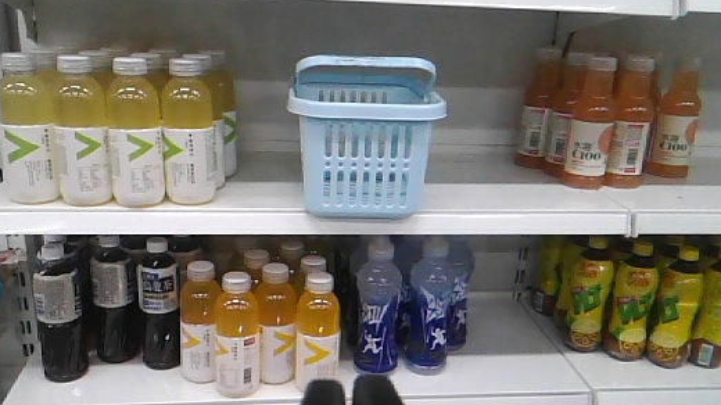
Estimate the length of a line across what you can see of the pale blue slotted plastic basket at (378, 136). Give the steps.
True size ≈ 16.0 cm
Edge pixels: (301, 136), (430, 136)
Apparent size = 430 - 301 = 129 px
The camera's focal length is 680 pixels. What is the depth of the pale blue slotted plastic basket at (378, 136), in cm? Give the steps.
Distance from the camera = focal length * true size / apparent size = 680 * 16.0 / 129 = 84.3 cm
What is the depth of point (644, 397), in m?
1.08
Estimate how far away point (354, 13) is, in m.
1.16
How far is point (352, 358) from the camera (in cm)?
113.2
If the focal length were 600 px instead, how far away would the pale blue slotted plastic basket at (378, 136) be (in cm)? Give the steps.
Distance from the camera = focal length * true size / apparent size = 600 * 16.0 / 129 = 74.4 cm
